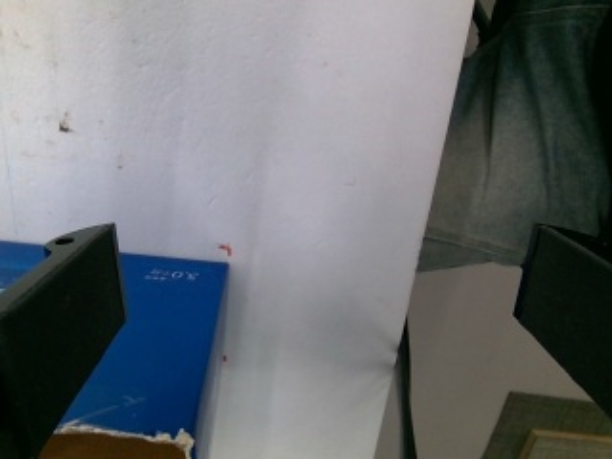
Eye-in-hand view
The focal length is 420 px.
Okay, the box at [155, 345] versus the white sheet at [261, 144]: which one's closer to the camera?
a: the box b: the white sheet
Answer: a
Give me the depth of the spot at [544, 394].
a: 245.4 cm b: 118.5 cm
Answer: b
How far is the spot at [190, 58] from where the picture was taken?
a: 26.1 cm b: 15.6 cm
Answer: a
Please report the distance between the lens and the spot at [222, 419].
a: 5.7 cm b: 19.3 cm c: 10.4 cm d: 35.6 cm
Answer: d
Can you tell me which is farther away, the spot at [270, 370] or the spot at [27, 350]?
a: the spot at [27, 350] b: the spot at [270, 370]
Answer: b
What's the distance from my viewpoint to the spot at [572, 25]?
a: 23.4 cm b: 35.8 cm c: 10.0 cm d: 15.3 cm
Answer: b
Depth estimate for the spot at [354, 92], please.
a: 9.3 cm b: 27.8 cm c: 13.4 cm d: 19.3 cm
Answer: b
